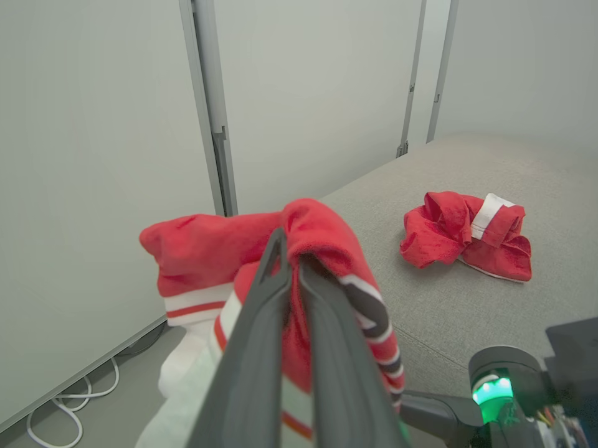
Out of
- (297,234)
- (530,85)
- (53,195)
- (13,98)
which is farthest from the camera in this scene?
(530,85)

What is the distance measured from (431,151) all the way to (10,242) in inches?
41.72

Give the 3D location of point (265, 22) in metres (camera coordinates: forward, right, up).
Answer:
(0.715, -0.080, 0.490)

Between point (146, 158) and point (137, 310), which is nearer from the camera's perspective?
point (146, 158)

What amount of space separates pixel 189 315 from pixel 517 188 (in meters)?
0.806

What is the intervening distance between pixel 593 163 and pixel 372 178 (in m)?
0.728

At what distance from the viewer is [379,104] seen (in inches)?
49.52

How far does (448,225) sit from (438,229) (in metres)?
0.016

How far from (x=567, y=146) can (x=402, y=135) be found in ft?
2.238

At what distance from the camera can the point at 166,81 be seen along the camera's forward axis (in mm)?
599

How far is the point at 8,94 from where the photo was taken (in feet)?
1.404

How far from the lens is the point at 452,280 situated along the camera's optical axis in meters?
0.450

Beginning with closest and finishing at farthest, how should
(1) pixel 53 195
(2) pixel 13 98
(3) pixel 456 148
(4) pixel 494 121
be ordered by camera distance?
(2) pixel 13 98 < (1) pixel 53 195 < (3) pixel 456 148 < (4) pixel 494 121

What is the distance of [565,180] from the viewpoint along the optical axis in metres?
0.756

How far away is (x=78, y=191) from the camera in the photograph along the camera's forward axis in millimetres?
546

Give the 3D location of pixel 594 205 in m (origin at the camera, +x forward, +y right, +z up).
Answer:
(0.663, 0.681, 0.042)

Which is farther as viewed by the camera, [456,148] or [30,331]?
[456,148]

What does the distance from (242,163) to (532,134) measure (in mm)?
1173

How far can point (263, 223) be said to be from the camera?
0.391 ft

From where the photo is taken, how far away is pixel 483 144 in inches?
40.51

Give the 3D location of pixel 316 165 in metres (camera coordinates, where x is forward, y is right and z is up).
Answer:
(1.080, 0.063, 0.208)

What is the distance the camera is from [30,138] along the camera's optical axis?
0.466 m

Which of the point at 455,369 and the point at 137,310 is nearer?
the point at 455,369
